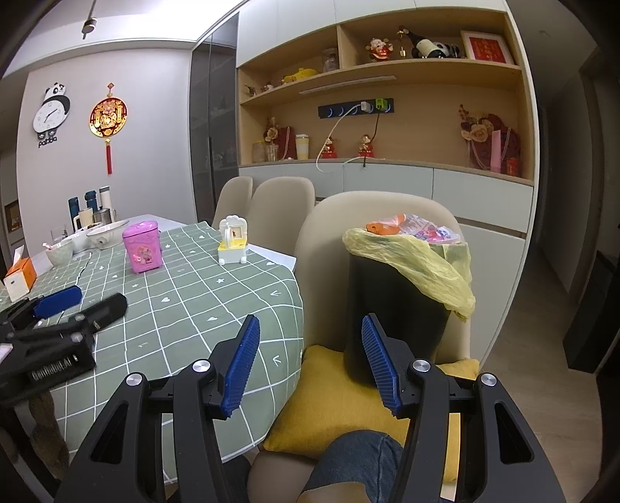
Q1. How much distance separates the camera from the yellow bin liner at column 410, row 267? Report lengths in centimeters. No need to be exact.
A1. approximately 29 centimeters

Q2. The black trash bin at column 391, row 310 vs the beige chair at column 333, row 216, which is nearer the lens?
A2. the black trash bin

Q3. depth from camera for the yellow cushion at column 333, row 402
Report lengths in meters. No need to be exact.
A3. approximately 0.38 meters

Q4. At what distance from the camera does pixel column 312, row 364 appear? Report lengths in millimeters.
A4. approximately 468 millimeters

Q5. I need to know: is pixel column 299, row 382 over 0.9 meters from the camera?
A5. no

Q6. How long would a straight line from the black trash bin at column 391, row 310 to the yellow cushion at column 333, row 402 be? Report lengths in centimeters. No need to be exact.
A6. approximately 20 centimeters

